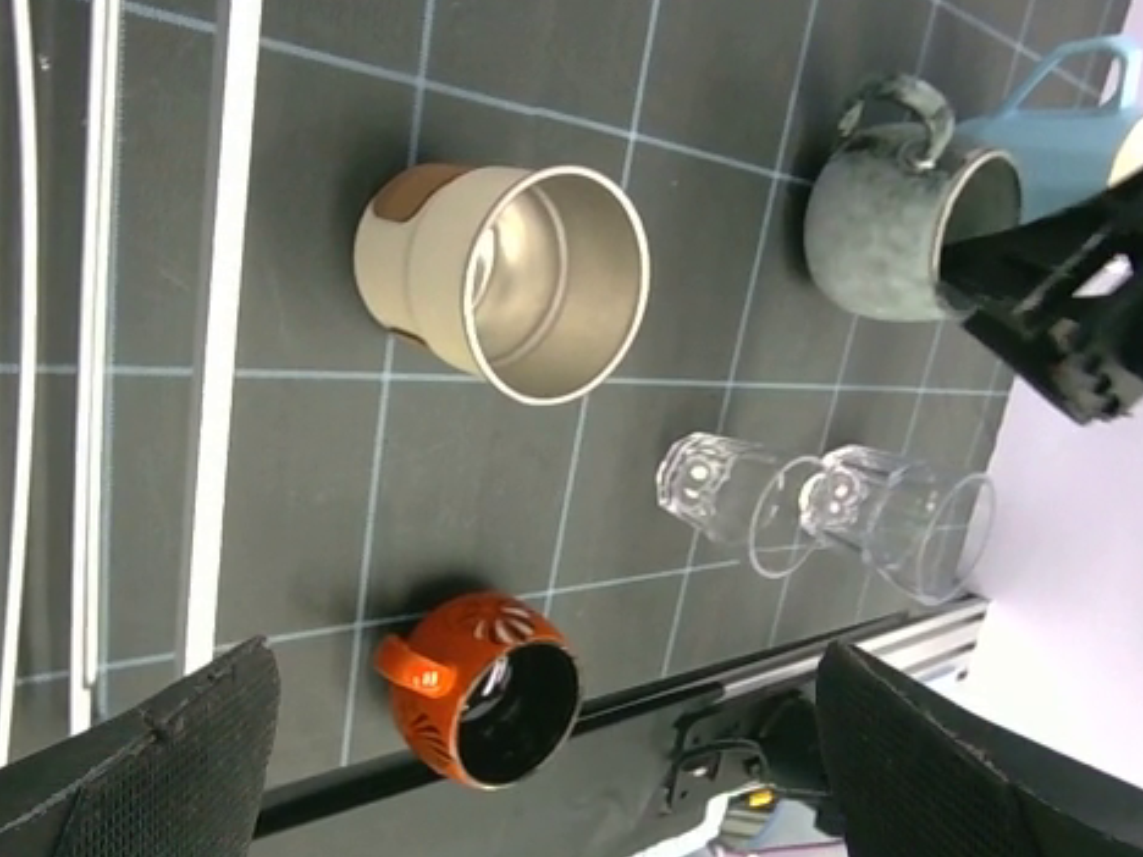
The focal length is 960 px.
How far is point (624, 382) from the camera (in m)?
0.467
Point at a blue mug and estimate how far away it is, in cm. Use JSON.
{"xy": [1078, 152], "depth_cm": 49.5}
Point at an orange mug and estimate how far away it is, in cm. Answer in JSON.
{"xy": [457, 670], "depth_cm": 38.7}
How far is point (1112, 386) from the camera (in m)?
0.439
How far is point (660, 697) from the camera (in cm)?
58.2
